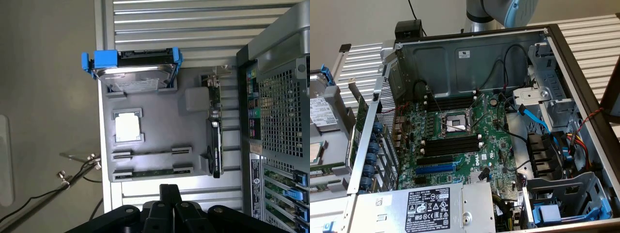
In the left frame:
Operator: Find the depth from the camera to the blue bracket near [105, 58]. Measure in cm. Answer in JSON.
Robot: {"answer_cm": 21.3}
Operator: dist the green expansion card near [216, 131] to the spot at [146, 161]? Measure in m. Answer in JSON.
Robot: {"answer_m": 0.145}
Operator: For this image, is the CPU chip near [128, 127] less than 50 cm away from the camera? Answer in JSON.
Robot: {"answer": true}
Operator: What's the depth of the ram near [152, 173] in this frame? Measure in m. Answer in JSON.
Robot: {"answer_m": 0.351}
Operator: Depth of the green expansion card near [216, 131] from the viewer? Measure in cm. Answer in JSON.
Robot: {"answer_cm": 28.8}
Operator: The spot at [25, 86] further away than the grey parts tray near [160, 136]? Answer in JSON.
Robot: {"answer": true}
